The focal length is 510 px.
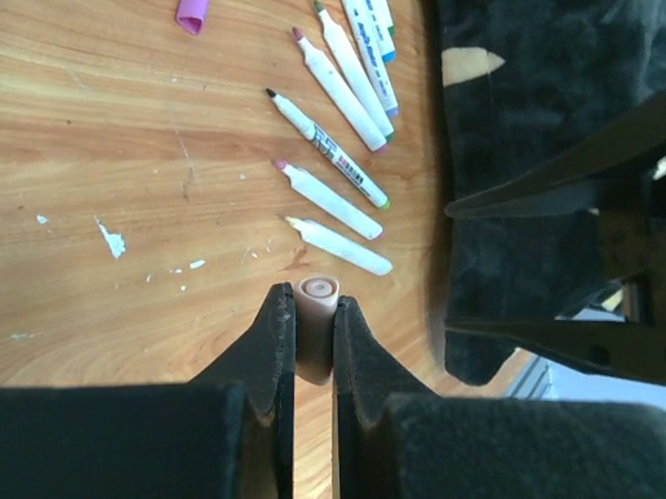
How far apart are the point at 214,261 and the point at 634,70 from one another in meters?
0.362

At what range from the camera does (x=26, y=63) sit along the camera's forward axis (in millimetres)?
169

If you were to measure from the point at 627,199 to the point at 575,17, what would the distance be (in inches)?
9.68

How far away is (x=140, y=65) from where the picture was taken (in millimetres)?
207

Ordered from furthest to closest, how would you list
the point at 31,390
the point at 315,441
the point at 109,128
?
the point at 315,441 > the point at 109,128 > the point at 31,390

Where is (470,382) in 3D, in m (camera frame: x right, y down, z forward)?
(0.112, 0.108, 0.416)

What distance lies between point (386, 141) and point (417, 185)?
70 mm

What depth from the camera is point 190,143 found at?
0.746 ft

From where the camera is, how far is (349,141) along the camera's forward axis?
13.52 inches

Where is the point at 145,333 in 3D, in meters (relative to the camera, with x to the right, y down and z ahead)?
(-0.076, 0.034, 0.201)

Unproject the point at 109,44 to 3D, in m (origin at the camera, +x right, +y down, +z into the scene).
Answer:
(-0.089, -0.082, 0.196)

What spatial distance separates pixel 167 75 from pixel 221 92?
3.3cm

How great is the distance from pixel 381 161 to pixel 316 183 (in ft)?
0.342

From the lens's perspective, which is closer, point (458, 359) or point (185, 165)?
point (185, 165)

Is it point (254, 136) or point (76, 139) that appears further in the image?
point (254, 136)

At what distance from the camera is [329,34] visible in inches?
12.69

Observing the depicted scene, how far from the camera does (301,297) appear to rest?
0.128m

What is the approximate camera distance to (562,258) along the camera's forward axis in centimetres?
39.1

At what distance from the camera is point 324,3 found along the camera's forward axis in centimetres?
33.1

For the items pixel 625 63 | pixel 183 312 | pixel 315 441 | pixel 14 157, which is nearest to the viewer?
pixel 14 157

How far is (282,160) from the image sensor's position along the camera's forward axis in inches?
11.04

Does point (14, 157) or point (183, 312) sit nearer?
point (14, 157)
